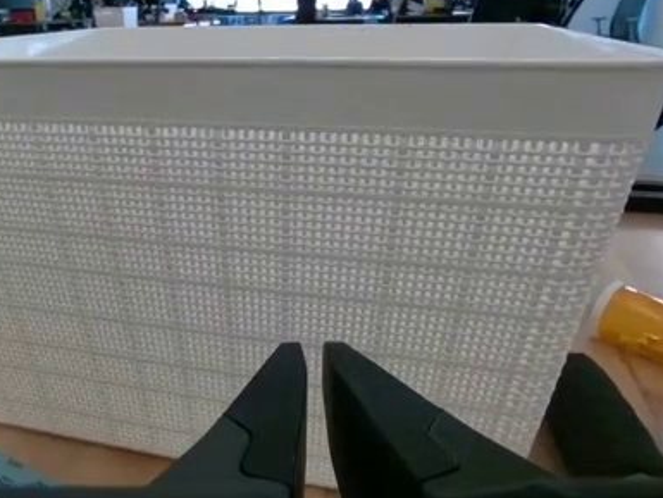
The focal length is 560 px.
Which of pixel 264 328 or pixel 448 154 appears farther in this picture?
pixel 264 328

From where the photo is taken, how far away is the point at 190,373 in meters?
0.268

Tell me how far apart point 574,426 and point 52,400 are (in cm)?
29.0

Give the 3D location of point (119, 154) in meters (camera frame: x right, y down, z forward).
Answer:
(-0.085, -0.038, 0.214)

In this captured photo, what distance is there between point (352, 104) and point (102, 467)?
0.243 m

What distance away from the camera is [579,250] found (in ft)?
0.711

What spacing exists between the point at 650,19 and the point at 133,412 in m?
5.634

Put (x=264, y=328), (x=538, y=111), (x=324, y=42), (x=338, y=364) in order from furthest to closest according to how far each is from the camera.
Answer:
(x=324, y=42), (x=264, y=328), (x=538, y=111), (x=338, y=364)

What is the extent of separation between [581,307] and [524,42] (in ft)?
0.669

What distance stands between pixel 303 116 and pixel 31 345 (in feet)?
0.631

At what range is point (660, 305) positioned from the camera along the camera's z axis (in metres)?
0.427

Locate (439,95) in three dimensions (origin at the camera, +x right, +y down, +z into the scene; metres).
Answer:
(0.035, -0.051, 0.194)

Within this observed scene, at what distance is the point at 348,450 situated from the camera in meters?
0.086

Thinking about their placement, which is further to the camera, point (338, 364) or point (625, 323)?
point (625, 323)

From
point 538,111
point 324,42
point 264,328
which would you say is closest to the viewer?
point 538,111

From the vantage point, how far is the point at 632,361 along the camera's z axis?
429mm

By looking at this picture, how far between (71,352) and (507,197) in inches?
8.60

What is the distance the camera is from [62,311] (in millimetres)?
260

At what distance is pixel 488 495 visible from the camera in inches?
1.87

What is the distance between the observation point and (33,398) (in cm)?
29.6

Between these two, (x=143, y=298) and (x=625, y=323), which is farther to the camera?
(x=625, y=323)

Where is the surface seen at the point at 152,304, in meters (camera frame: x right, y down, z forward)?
(-0.083, 0.026, 0.250)

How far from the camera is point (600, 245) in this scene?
21.7 centimetres
